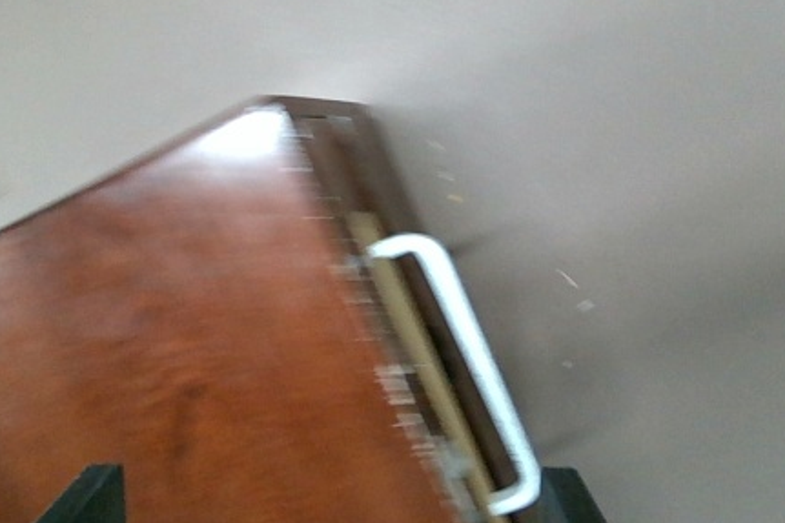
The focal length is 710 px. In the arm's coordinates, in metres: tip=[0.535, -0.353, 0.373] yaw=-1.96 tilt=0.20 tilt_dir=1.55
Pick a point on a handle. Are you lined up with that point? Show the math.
Handle: at (436, 263)
Where the gripper would land: (436, 266)
Gap right in the image ≈ 0.000 m
Gap up in the image ≈ 0.002 m
Image right, in the arm's axes = (cos(yaw), sin(yaw)) = (cos(-1.96), sin(-1.96)) = (-0.379, -0.925)
Image up, in the arm's axes = (-sin(yaw), cos(yaw)) = (0.925, -0.379)
Move = gap right × image right + gap up × image up = 0.000 × (-0.379, -0.925) + 0.002 × (0.925, -0.379) = (0.002, -0.001) m
New position = tip + move = (0.535, -0.353) + (0.002, -0.001) = (0.537, -0.354) m
Distance to move = √(0.002² + (-0.001)²) = 0.002 m
Lined up (within 0.02 m)? 0.002 < 0.02, so yes
